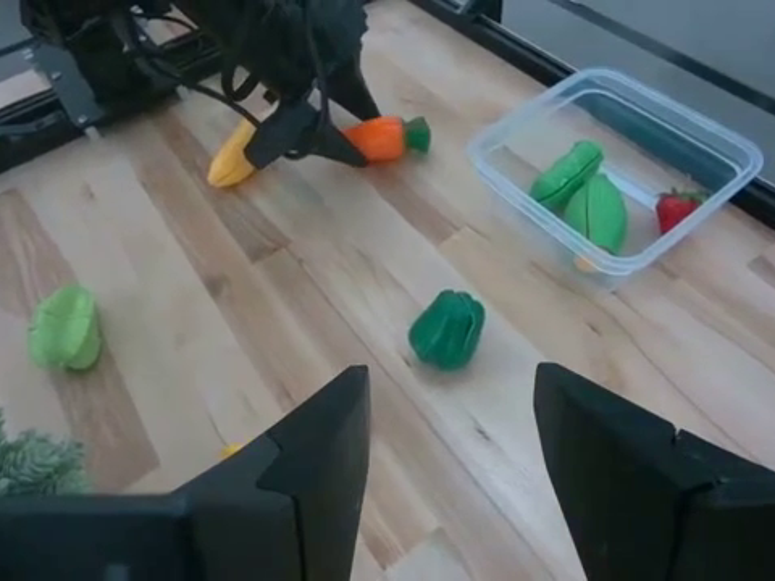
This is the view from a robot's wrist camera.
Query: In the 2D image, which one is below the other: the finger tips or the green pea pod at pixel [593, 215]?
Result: the finger tips
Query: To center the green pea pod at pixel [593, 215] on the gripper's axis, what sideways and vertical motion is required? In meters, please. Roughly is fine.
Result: 0.13 m right, 0.03 m down
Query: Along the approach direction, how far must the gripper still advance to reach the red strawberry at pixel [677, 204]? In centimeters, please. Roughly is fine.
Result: approximately 32 cm
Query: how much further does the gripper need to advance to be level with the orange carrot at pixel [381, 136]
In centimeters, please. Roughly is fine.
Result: approximately 41 cm
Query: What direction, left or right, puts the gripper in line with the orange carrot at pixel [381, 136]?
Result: left
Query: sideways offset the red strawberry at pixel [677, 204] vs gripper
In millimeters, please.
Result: 205 mm right
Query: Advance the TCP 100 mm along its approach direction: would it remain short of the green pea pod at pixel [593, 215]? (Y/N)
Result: Y
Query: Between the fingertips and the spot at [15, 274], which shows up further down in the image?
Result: the fingertips
